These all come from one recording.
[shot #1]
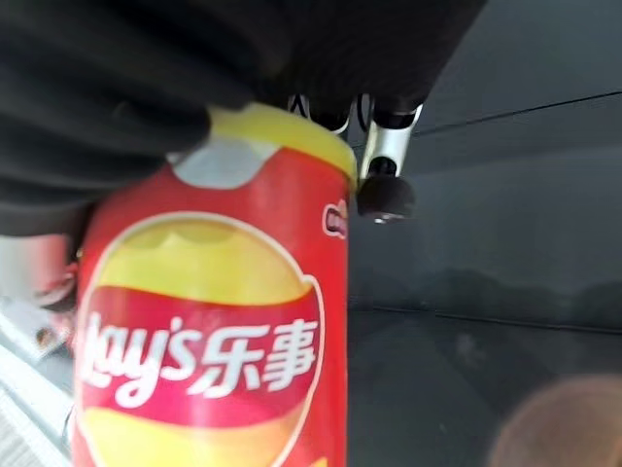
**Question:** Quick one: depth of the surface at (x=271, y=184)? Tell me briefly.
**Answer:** Close to 0.064 m.

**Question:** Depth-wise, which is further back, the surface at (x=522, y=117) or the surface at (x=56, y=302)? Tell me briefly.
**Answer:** The farther one is the surface at (x=522, y=117).

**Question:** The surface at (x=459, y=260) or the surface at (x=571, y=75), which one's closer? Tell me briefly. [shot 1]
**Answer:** The surface at (x=571, y=75), it seems.

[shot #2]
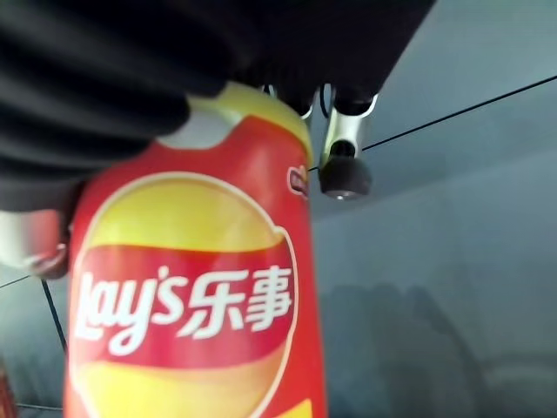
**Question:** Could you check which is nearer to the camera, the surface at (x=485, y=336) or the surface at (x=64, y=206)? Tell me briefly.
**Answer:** Pretty sure it's the surface at (x=64, y=206).

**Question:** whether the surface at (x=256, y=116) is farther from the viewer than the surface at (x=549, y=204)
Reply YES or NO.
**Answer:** NO

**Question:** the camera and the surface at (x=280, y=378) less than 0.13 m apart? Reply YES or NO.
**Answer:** YES

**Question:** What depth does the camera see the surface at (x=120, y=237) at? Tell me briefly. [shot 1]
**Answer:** I'd say 0.063 m.

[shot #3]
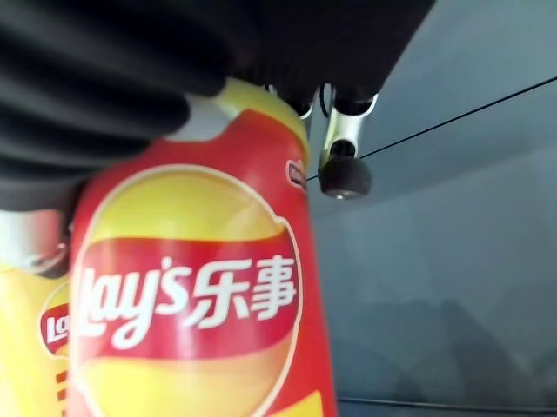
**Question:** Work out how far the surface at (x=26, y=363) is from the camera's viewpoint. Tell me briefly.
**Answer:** That's 0.141 m.

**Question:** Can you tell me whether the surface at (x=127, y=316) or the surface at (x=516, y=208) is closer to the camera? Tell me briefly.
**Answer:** The surface at (x=127, y=316).

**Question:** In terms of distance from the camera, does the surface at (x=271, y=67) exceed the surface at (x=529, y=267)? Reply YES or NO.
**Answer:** NO

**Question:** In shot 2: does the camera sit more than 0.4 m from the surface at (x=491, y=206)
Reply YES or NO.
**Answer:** NO

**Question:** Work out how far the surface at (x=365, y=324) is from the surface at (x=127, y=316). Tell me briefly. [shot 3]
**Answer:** Estimated: 0.274 m.

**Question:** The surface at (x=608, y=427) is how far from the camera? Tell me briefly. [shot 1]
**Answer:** 0.243 m or so.

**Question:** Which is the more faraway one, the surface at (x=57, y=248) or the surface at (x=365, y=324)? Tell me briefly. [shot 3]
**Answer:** the surface at (x=365, y=324)

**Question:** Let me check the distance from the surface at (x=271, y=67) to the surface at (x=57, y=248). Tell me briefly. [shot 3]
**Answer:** About 0.074 m, straight-line.

